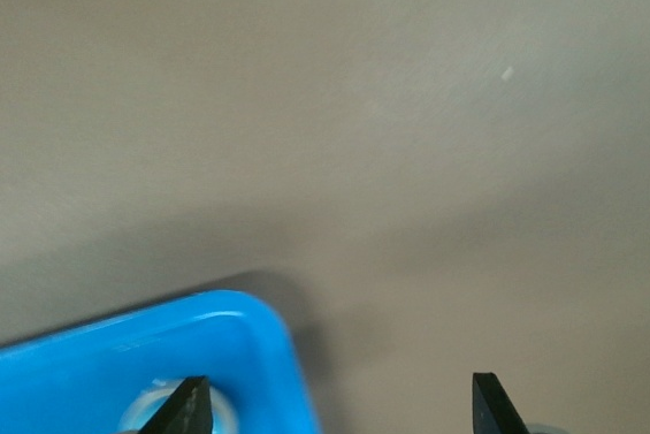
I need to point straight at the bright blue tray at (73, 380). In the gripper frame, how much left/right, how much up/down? left 16.8 cm; down 4.9 cm
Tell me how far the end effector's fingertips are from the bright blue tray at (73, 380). about 20.1 cm
